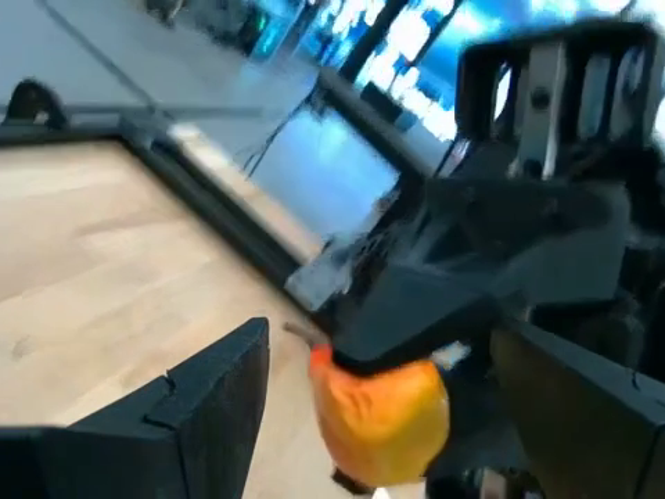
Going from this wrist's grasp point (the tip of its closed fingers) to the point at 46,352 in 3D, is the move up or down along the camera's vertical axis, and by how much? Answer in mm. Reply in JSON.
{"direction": "down", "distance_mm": 54}

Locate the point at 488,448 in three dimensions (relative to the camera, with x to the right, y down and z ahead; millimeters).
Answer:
(41, 52, 115)

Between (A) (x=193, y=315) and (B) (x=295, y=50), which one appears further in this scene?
(B) (x=295, y=50)

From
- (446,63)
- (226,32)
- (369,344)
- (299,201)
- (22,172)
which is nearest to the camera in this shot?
(369,344)

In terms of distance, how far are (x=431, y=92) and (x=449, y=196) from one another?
0.824m

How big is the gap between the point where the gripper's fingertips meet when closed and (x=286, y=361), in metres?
0.372

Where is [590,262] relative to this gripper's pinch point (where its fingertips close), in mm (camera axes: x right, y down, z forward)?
(56, -17, 5)

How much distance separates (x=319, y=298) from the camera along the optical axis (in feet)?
1.773

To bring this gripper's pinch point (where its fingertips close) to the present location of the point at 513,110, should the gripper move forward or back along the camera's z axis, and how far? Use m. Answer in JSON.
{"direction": "forward", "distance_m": 0.041}

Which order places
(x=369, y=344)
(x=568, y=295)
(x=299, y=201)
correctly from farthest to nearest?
1. (x=299, y=201)
2. (x=568, y=295)
3. (x=369, y=344)

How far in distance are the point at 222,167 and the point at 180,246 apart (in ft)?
0.712

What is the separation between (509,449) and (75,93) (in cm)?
261.9

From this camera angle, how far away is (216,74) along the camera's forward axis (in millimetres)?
3684

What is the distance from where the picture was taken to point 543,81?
132 millimetres

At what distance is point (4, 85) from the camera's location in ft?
6.357

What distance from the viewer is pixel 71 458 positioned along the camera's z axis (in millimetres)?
40

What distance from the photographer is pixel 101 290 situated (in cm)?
38.9

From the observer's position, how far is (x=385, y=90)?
3.249 ft

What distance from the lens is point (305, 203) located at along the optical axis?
9.456 feet

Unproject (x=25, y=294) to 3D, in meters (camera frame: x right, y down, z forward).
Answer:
(-0.235, 0.035, 0.342)

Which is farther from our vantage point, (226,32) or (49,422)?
(226,32)

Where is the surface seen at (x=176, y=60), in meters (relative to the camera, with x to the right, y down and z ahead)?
(-1.171, -1.421, 3.376)

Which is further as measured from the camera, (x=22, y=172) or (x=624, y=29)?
(x=22, y=172)

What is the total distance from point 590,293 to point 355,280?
442 mm

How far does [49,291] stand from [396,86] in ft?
2.663

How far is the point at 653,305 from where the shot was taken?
0.136m

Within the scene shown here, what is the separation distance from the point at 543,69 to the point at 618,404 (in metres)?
0.104
